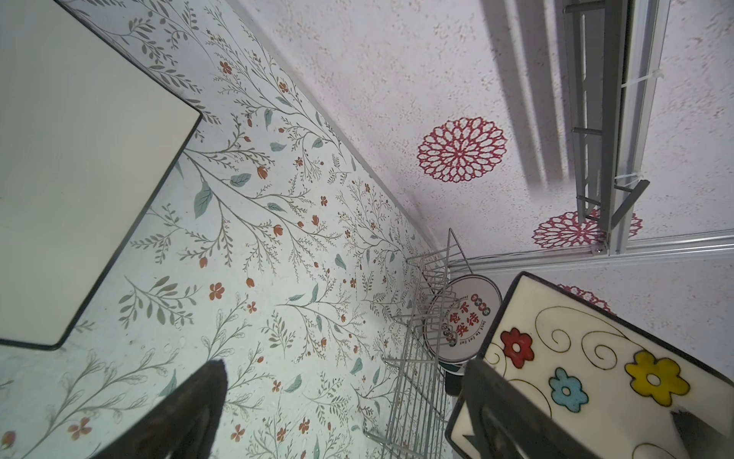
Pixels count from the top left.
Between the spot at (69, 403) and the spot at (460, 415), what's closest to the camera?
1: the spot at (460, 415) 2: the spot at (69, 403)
2
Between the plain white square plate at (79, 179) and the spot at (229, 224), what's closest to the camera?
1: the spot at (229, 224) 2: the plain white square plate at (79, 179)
2
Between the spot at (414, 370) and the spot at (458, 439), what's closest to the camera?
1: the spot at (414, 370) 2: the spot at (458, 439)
2
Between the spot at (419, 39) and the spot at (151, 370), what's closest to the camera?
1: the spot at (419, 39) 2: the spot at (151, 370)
2
